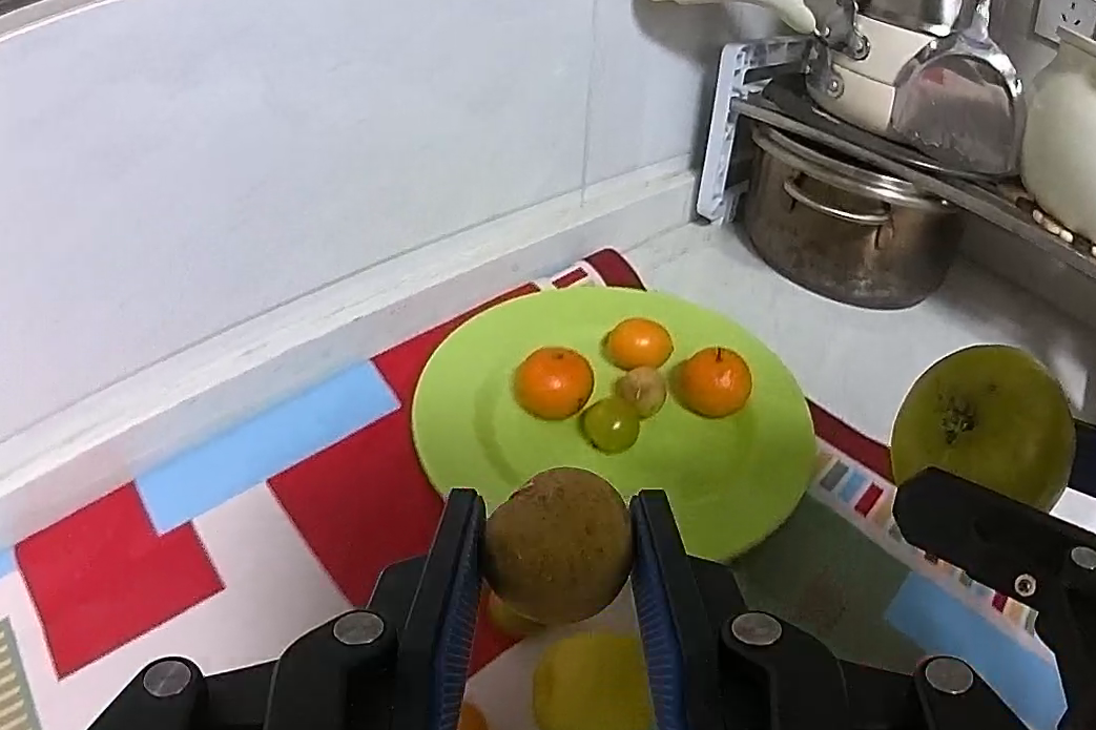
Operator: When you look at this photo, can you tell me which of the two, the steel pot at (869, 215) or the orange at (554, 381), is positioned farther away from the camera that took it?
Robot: The steel pot.
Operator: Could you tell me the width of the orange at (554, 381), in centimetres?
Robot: 4.2 centimetres.
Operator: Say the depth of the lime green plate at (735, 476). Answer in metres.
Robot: 0.325 metres.
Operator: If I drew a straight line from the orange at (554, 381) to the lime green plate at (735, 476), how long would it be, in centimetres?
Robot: 10.8 centimetres.
